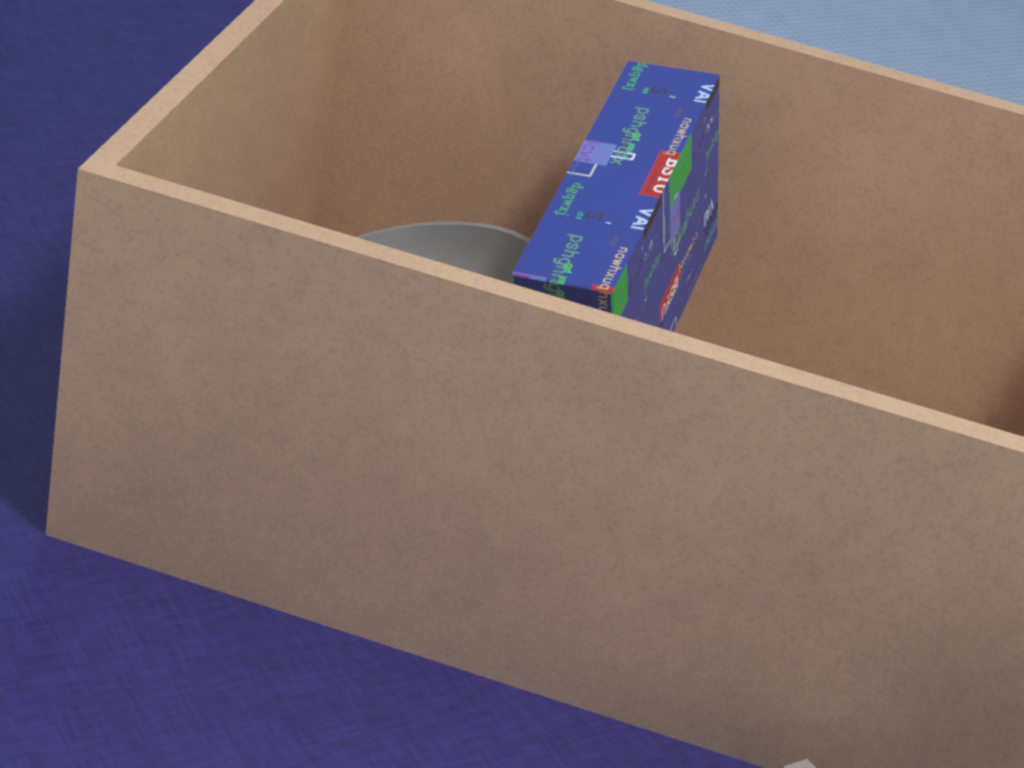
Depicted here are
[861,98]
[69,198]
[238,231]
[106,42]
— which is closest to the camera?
[238,231]

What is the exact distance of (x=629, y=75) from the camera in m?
1.041

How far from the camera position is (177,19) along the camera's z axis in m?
1.375

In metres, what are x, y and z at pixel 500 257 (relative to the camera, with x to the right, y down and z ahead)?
(-0.005, -0.059, 1.073)

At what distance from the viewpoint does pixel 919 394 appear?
1.135 m

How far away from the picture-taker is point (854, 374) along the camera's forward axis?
44.87 inches

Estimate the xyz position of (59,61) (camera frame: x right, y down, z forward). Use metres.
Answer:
(-0.254, -0.181, 1.302)

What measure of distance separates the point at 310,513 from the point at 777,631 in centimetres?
18.6

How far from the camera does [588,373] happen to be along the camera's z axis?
838mm

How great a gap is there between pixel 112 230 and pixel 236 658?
173mm

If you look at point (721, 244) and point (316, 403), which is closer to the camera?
point (316, 403)

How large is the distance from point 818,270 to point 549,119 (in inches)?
5.85

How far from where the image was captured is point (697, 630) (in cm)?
88.1

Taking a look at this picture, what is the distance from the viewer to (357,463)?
886 millimetres

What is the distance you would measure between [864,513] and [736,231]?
1.012 ft

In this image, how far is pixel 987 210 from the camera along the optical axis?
107.9cm

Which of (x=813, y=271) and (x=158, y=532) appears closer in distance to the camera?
(x=158, y=532)
